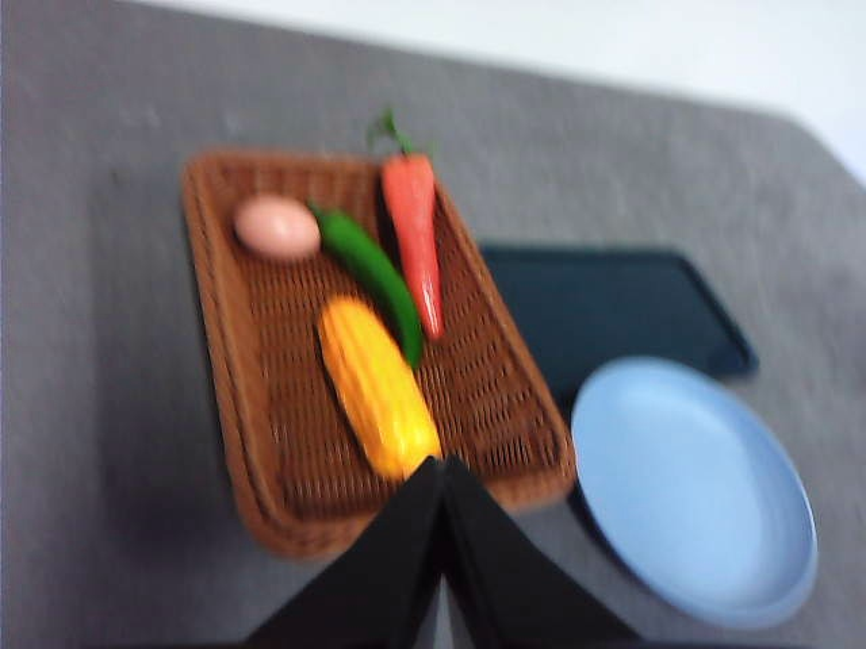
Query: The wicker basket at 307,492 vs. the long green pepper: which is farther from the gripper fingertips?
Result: long green pepper
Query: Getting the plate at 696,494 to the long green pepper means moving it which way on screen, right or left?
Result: left
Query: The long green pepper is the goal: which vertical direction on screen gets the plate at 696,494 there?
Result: up
